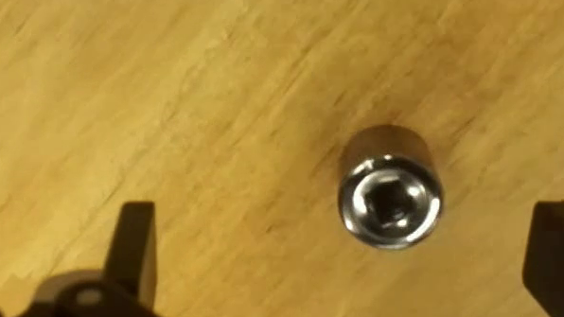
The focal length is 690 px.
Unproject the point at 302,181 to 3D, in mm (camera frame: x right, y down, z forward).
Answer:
(6, 7, 221)

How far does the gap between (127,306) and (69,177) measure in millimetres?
128

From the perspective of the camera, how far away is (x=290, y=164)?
0.220 m

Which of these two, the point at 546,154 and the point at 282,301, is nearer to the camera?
the point at 546,154

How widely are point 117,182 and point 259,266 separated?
0.055 meters

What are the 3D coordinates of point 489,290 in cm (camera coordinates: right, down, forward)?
(6.5, 4.1, 22.6)

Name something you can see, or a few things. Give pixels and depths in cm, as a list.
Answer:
- coppery-gold metal cylinder (391, 195): 19.3 cm

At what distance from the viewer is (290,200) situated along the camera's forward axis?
22.3 centimetres

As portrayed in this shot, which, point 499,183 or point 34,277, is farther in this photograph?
point 34,277

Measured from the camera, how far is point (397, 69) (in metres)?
0.207

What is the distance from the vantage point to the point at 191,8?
0.207 meters

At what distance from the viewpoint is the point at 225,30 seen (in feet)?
0.684

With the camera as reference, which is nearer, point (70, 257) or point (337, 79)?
point (337, 79)

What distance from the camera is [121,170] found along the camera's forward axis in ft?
0.741

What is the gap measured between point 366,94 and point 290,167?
0.108 feet

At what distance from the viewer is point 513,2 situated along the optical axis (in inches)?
7.82

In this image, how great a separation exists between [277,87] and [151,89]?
4.0 centimetres

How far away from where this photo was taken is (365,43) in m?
0.206
